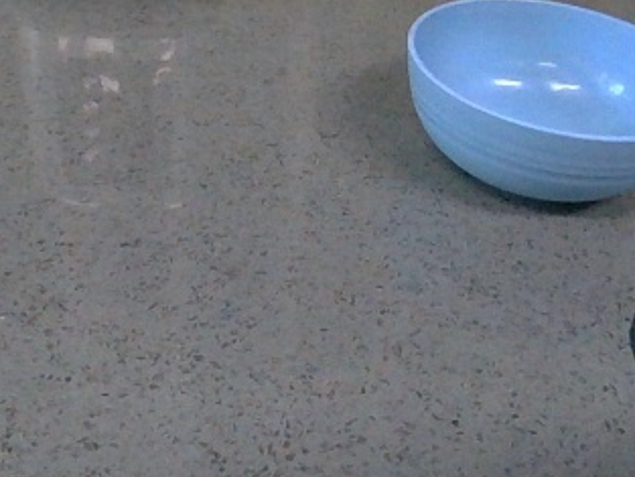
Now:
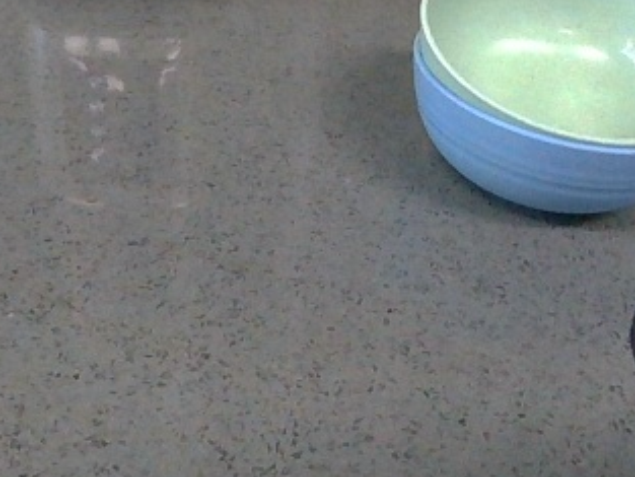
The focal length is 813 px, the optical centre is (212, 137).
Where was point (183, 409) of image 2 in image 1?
[175, 411]
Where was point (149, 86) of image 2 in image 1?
[142, 86]
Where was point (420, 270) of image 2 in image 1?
[414, 271]
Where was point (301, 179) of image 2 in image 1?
[294, 180]
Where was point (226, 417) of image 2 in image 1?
[218, 419]
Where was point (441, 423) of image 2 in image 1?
[434, 424]
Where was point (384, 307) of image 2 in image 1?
[377, 308]
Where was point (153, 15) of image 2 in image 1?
[147, 15]
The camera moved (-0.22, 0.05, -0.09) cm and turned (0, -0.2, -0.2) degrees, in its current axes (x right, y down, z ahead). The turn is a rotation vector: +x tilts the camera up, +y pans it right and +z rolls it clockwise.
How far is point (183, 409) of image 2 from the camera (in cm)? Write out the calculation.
Same point in image 1: (175, 411)
Lens distortion: small
With the camera's turn undone = (175, 411) rotated by (0, 0.2, 0.2) degrees = (177, 411)
Shift in x = 177 - 183 = -6 px, too small to triangulate
Depth ≈ 26.8 cm
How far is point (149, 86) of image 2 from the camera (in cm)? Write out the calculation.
Same point in image 1: (142, 86)
Lens distortion: small
With the camera's turn undone = (142, 86) rotated by (0, 0.2, 0.2) degrees = (145, 86)
Shift in x = 145 - 149 = -4 px, too small to triangulate
Depth ≈ 44.8 cm
